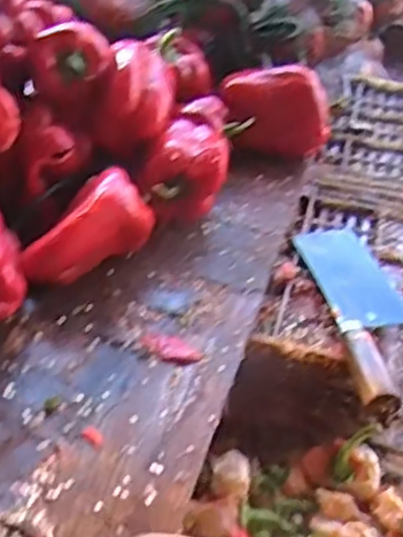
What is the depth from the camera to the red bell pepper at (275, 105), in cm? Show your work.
Opposite edges: (221, 98), (327, 98)
Actual size across the line of sight ≈ 12.3 cm
Size in the image = 327 − 221 = 106 px
Focal length ≈ 740 px
Distance = focal length × actual size ÷ size in the image = 740 × 12.3 ÷ 106 = 85.9 cm
